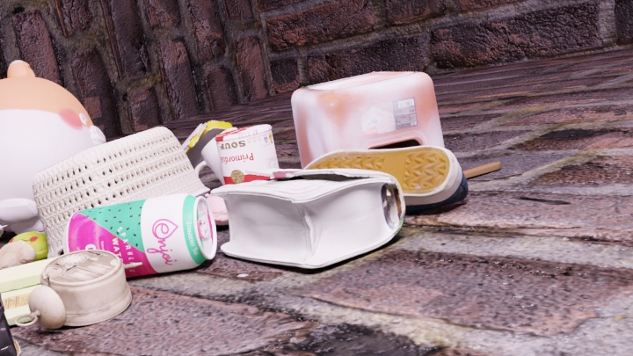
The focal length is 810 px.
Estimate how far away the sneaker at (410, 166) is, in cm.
100.4
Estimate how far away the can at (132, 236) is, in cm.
94.5
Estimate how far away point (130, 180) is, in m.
1.056
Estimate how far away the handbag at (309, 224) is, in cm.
90.8
